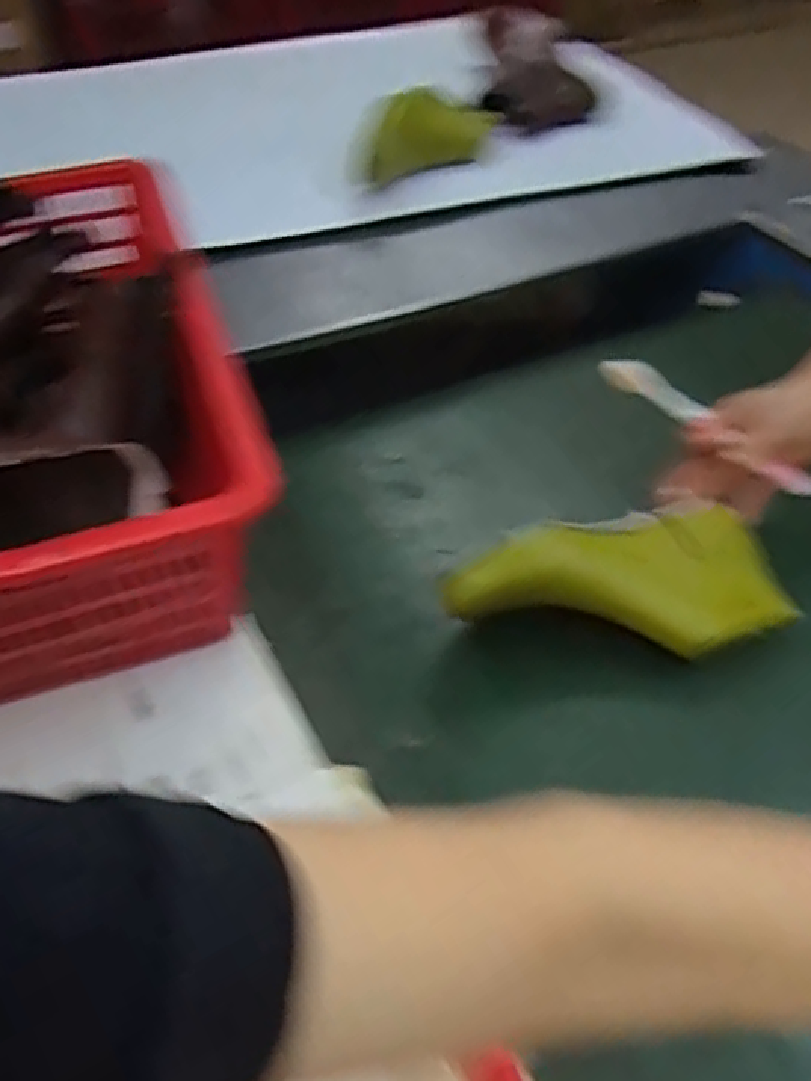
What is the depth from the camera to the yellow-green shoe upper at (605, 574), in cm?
64.0
